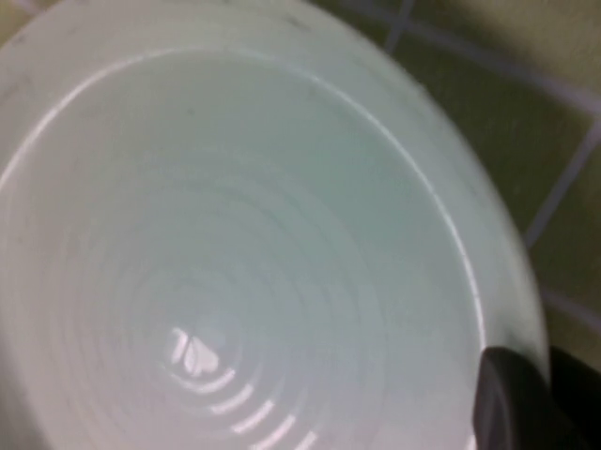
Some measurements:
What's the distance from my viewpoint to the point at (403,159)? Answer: 135 mm.
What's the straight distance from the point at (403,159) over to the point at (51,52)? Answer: 110 mm.
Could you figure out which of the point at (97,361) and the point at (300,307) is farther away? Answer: The point at (97,361).
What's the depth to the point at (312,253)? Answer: 147 mm.
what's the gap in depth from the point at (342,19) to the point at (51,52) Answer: 30 mm.
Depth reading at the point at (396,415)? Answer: 143 mm.
